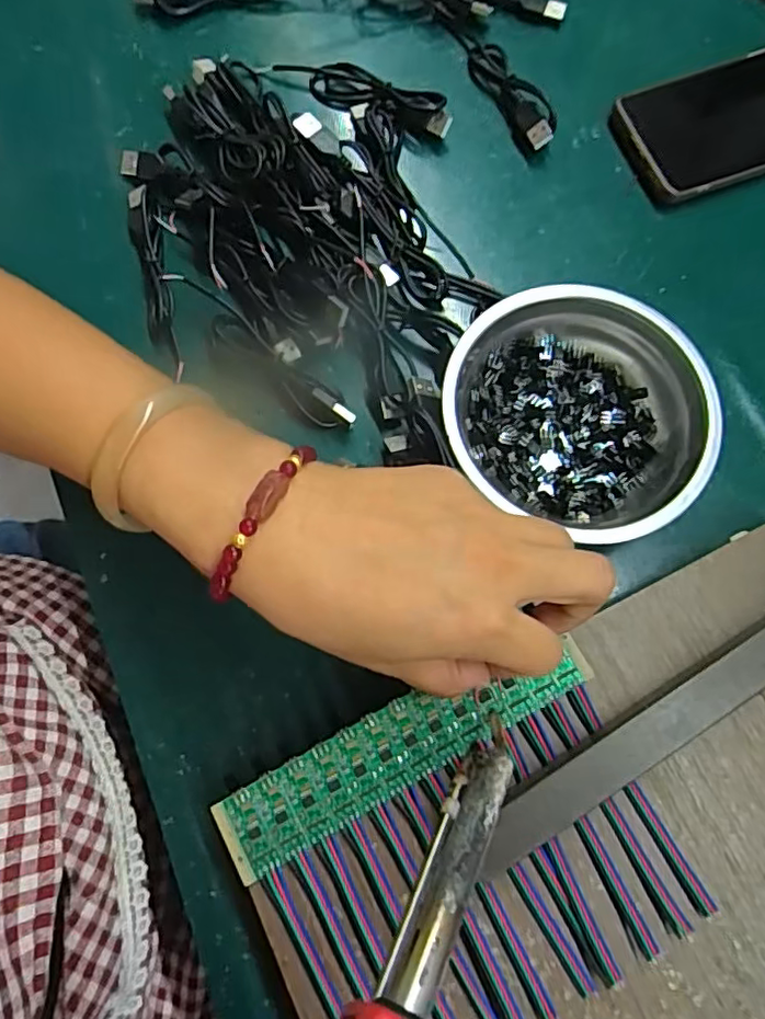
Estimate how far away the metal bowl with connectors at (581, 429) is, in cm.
32.1
